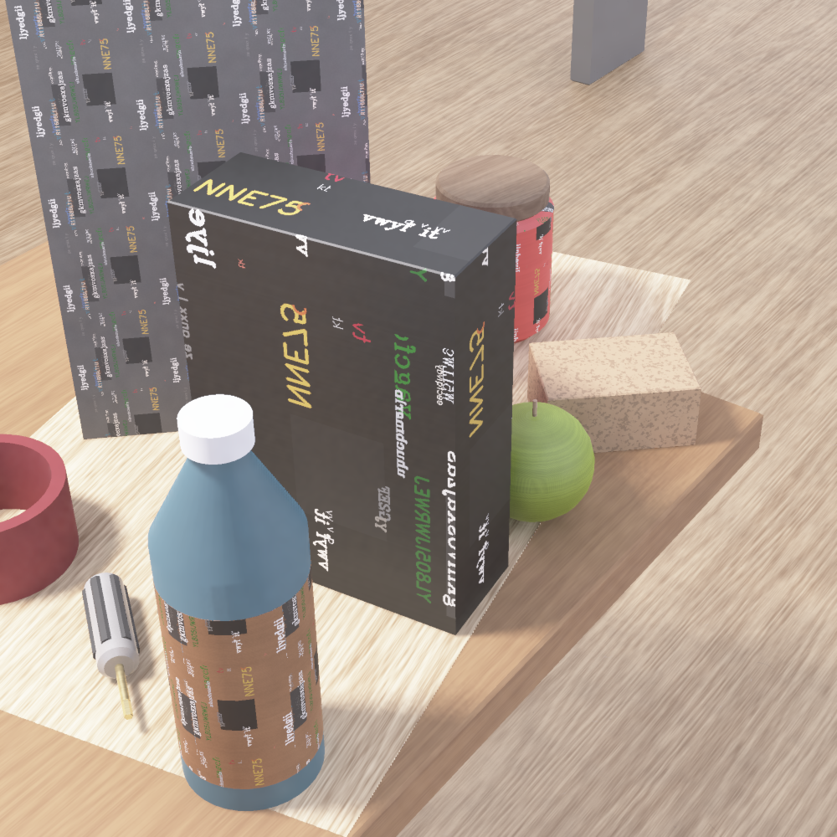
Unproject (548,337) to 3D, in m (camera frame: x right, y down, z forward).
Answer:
(0.088, -0.054, 1.015)

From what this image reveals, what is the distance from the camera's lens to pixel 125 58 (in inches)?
31.18

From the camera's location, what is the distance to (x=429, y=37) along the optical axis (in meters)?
3.32

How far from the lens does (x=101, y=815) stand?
0.69m

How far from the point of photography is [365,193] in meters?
0.72

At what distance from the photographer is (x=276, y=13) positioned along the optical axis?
2.586 ft

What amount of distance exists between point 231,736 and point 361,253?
221mm

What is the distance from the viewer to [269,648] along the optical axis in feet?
2.09

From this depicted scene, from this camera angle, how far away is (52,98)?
2.623 ft

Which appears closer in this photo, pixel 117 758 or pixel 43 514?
pixel 117 758

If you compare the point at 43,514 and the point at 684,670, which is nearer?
the point at 43,514

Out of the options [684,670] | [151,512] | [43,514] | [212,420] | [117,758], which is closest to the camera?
[212,420]

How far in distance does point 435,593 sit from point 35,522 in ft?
0.70

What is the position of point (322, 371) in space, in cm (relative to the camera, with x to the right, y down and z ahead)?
(-4.6, -2.3, 72.8)

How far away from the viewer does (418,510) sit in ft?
2.44

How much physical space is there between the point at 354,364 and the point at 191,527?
0.461ft

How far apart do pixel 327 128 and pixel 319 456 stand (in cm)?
19.1
